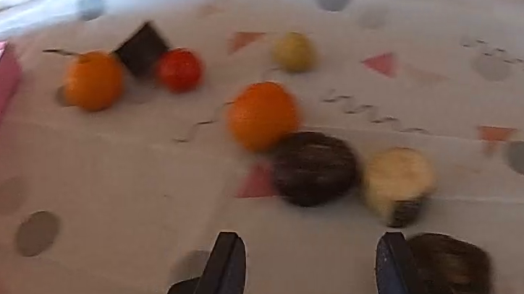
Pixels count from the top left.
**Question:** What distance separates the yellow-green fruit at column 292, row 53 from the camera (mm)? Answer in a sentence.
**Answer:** The depth of the yellow-green fruit at column 292, row 53 is 290 mm.

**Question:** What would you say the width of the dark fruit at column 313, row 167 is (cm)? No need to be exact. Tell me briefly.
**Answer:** The dark fruit at column 313, row 167 measures 4 cm across.

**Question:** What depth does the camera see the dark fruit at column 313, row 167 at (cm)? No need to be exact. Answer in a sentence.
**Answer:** The camera is separated from the dark fruit at column 313, row 167 by 21 cm.

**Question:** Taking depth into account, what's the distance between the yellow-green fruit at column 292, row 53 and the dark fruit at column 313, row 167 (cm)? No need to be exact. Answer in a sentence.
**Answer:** A string stretched from the yellow-green fruit at column 292, row 53 to the dark fruit at column 313, row 167 would measure 10 cm.

